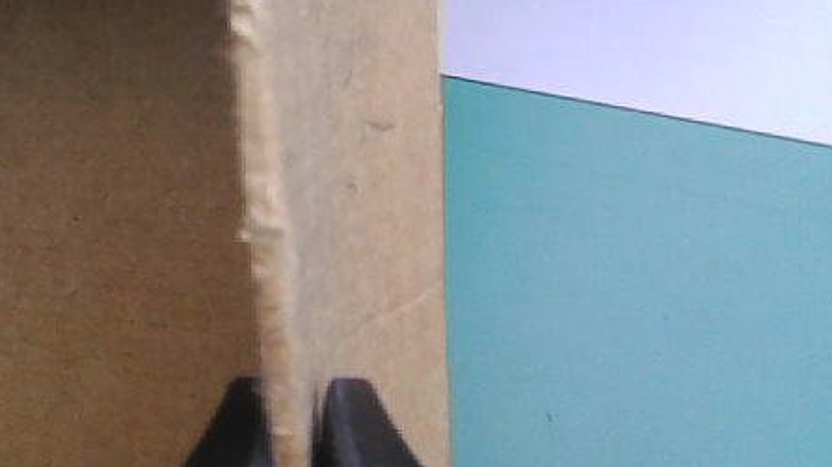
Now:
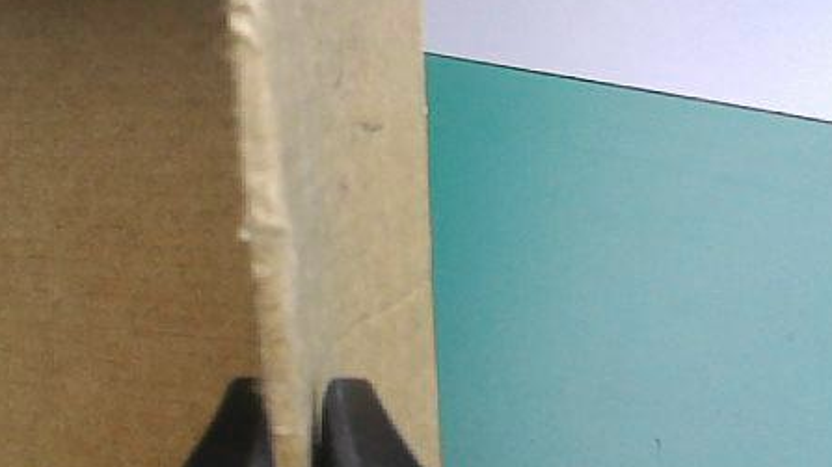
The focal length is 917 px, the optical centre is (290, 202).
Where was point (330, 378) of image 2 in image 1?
moved
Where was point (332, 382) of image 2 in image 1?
moved
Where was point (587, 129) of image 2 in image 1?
[482, 127]
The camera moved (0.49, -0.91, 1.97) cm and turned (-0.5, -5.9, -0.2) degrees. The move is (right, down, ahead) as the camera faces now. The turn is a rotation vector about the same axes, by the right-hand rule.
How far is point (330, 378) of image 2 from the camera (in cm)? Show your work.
Same point in image 1: it moved, so can't triangulate
Depth by eye ≈ 11.5 cm
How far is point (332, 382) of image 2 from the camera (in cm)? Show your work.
Same point in image 1: it moved, so can't triangulate
Depth by eye ≈ 11.6 cm
